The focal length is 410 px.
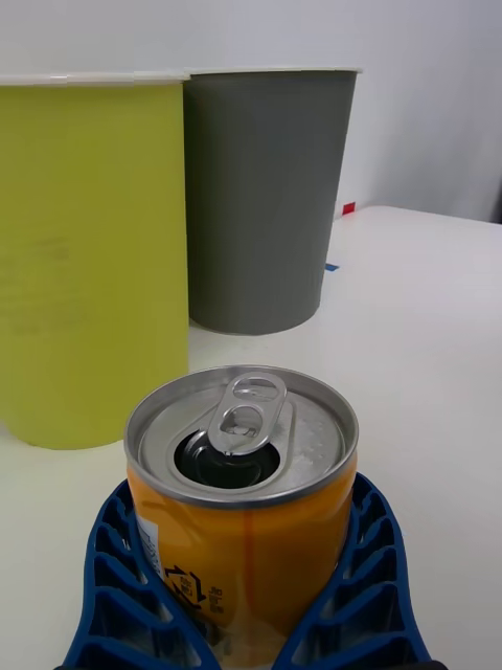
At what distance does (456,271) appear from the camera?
1.757 feet

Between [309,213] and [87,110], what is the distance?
223 millimetres

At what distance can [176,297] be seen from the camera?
0.297 metres

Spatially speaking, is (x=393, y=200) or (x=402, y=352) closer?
(x=402, y=352)

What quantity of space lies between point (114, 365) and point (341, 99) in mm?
273

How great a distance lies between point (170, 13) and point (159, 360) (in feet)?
1.127

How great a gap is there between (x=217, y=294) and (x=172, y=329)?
0.114 metres

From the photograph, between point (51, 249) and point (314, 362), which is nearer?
point (51, 249)

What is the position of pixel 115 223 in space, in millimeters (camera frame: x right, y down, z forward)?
(-74, -63, 226)

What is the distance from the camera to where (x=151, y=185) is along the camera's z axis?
23.5cm

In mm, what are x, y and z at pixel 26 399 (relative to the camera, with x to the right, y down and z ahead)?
(-149, 42, 273)

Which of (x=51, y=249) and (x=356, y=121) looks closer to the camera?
(x=51, y=249)

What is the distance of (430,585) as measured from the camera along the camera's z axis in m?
0.209

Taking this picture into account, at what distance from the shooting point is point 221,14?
431 millimetres

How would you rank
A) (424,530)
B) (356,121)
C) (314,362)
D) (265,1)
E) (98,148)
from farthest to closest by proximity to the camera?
1. (356,121)
2. (265,1)
3. (314,362)
4. (424,530)
5. (98,148)

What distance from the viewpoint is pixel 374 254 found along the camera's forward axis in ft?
1.952

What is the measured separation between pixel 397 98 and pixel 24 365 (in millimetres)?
773

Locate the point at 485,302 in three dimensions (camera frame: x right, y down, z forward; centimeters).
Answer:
(26.8, -4.0, 46.3)

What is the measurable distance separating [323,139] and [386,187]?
555 mm

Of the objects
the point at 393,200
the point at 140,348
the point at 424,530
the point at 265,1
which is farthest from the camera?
the point at 393,200

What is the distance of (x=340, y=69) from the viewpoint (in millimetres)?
311

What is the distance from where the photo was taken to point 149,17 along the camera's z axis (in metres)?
0.380

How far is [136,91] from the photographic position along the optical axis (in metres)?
0.202
